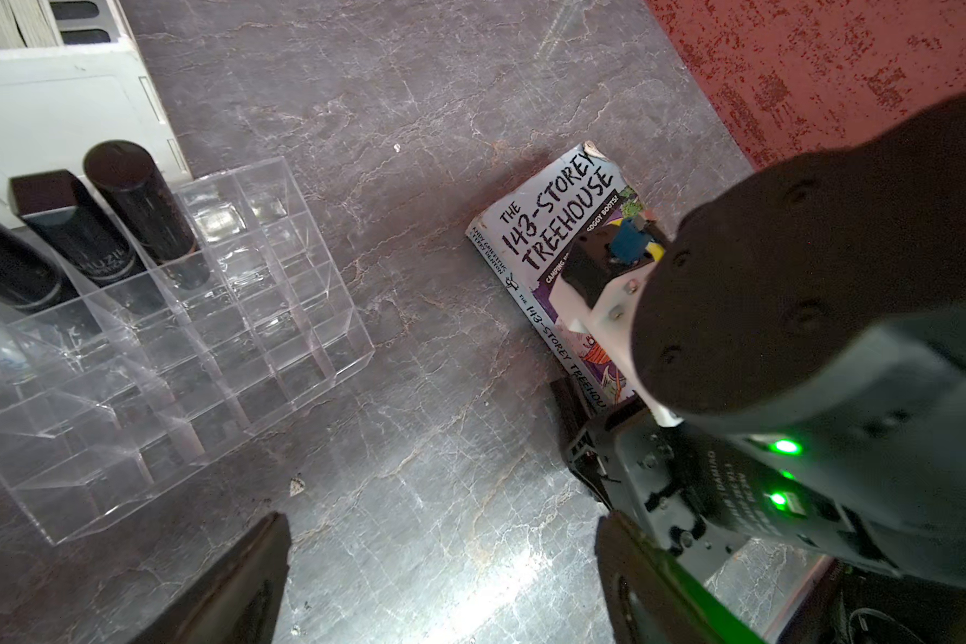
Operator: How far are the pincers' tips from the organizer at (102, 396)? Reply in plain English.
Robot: Measured at the fingertips, my distance to the organizer is 7.8 inches.
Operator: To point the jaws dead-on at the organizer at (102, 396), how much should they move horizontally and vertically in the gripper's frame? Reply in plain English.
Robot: Aligning the claw with the organizer at (102, 396) in the gripper frame takes 6.9 inches left and 1.1 inches down.
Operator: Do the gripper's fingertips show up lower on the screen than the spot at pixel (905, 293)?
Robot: Yes.
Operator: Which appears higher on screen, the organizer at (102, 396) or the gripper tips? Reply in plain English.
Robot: The organizer at (102, 396) is higher in the image.
